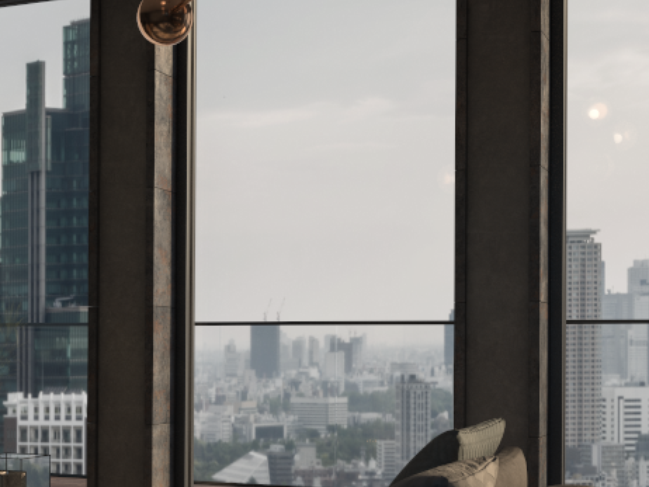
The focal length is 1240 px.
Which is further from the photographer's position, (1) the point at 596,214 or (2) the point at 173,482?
(2) the point at 173,482

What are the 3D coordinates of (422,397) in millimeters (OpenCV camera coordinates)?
(469, 748, 6030)

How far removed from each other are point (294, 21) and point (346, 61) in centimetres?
36

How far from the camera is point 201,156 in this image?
21.4 ft

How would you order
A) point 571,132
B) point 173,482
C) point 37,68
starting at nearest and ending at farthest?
point 571,132 → point 173,482 → point 37,68

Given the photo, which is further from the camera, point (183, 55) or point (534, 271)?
point (183, 55)

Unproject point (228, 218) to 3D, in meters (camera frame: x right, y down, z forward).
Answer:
(-0.50, -0.13, 6.44)

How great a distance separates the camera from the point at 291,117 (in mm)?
6376

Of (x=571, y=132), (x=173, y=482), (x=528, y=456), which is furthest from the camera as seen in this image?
(x=173, y=482)

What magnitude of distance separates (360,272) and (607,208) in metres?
1.20

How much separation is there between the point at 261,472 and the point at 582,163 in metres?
2.16

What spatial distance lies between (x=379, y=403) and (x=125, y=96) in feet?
6.68

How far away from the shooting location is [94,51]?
645 cm

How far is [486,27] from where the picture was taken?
581cm

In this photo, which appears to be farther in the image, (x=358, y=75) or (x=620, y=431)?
(x=358, y=75)

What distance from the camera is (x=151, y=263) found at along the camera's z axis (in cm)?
624

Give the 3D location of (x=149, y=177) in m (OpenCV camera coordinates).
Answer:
(-0.89, -0.33, 6.28)

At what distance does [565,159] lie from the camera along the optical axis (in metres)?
5.91

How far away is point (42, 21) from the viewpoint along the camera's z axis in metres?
6.92

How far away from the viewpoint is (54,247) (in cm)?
678

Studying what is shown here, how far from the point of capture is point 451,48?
6.14 meters

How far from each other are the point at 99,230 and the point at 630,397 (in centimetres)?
273

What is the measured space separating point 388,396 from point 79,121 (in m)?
2.29
